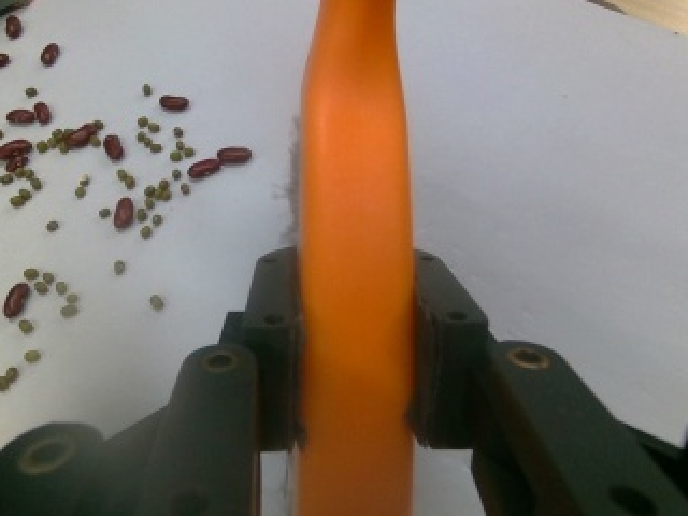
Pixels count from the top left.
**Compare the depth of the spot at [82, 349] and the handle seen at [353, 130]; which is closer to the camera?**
The handle seen at [353, 130]

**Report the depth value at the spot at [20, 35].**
26.0 cm

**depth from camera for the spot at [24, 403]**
15.9 cm

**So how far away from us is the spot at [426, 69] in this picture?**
25.3 cm

